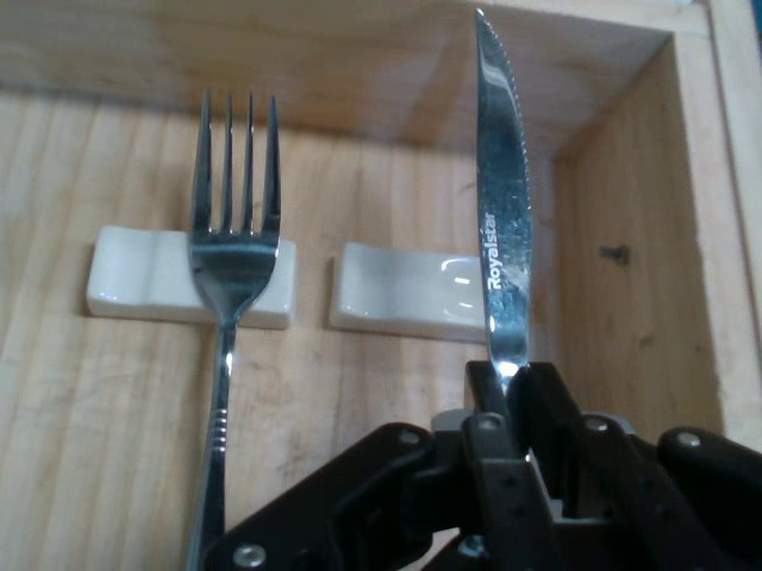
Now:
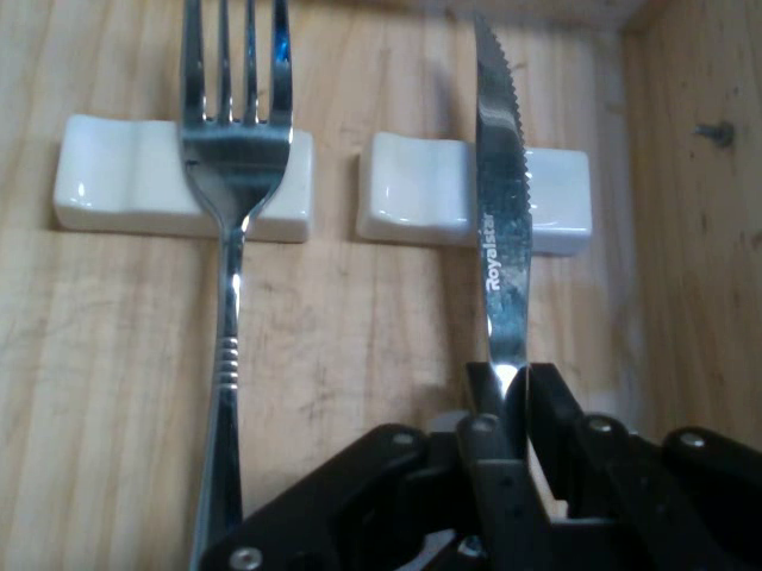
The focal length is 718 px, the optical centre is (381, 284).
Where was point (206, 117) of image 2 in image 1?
[211, 226]
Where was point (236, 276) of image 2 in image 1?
[229, 355]
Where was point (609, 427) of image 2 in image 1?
on the gripper
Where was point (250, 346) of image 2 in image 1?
[238, 415]
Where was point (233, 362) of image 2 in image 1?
[223, 428]
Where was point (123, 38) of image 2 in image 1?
[147, 159]
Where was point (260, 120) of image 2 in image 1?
[254, 229]
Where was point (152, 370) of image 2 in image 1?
[158, 433]
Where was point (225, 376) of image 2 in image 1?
[216, 440]
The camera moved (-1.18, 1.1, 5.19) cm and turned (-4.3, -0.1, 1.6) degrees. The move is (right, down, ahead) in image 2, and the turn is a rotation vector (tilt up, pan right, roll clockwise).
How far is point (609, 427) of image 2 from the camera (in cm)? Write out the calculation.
Match in image 1: it moves with the camera, so can't triangulate
Depth by eye ≈ 13.8 cm
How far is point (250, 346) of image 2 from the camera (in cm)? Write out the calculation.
Match in image 1: (238, 415)
Lens distortion: small
Without the rotation = (238, 415) rotated by (4.3, 0.1, -1.6) degrees = (244, 364)
Shift in y = 364 - 346 = 18 px
Pixels from centre = 364 - 284 = 80 px
Depth = (focal length · move down - pixels from centre · move ahead) / shift = (718 · 1.1 - 80 · 5.19) / 18 = (789.8 - 415.2) / 18 = 374.6 / 18 = 20.8 cm
